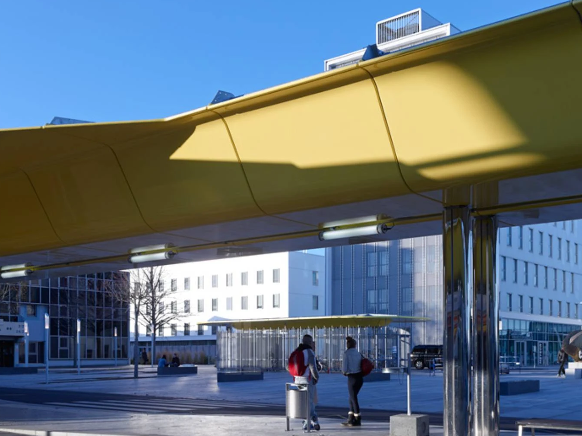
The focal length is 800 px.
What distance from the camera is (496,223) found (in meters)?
12.9

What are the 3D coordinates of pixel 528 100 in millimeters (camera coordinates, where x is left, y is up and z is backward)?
(-2728, 1348, -9145)

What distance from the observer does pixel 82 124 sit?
11.4m

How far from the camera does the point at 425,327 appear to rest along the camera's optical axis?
7315 centimetres

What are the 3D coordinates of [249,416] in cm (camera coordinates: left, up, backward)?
(94, -455, -1814)

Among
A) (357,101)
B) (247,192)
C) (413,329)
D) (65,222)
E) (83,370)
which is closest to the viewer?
(357,101)

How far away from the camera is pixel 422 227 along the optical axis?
14.0m

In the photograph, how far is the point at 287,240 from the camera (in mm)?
15356

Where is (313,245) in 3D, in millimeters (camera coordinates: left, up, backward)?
(-462, -563, -16214)

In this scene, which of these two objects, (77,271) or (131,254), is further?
(77,271)

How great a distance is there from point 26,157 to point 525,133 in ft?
27.1

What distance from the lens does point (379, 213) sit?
1261 cm

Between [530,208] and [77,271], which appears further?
[77,271]

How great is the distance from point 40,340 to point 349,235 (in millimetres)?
63726

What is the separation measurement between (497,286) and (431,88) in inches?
166

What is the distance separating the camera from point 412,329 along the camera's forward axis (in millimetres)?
72585

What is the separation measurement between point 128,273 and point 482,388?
6272cm

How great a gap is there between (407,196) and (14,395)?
2262cm

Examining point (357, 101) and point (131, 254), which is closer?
point (357, 101)

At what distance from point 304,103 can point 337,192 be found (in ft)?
4.57

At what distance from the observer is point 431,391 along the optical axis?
28.8m

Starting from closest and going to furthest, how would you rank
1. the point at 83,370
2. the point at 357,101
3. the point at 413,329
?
the point at 357,101
the point at 83,370
the point at 413,329

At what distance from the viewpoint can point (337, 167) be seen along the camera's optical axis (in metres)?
11.3
